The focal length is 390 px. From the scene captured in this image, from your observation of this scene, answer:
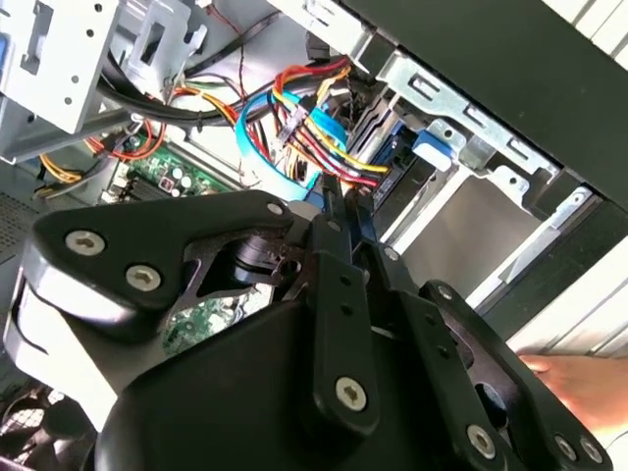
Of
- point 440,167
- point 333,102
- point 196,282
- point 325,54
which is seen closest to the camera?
point 196,282

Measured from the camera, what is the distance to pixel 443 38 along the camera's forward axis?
134 millimetres

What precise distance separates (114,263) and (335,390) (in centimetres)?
4.5

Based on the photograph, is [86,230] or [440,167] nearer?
[86,230]

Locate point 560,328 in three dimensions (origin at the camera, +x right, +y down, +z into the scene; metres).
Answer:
(0.250, 0.096, 0.387)

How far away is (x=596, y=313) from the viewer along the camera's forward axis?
377mm

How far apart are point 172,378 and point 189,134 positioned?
0.297 metres

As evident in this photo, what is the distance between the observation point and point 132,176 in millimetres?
329

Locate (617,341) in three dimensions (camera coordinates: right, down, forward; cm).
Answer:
(30.9, 11.0, 38.9)

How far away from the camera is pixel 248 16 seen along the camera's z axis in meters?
0.287

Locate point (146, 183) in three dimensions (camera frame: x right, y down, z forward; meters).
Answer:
(-0.142, -0.043, 0.330)

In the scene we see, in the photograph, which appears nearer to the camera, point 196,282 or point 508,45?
point 196,282

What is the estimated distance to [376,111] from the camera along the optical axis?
239mm

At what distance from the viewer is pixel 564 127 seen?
0.468ft

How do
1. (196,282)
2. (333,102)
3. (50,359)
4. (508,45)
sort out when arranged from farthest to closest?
(333,102), (508,45), (196,282), (50,359)

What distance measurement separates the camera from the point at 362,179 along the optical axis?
0.558 feet

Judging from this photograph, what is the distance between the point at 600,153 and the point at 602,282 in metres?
0.283

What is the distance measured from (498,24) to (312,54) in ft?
0.426

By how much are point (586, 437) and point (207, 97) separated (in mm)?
256

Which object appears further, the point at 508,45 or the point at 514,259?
the point at 514,259

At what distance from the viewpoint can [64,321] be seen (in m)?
0.065

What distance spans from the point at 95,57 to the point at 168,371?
148 millimetres

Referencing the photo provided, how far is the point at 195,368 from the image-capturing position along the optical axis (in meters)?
0.064
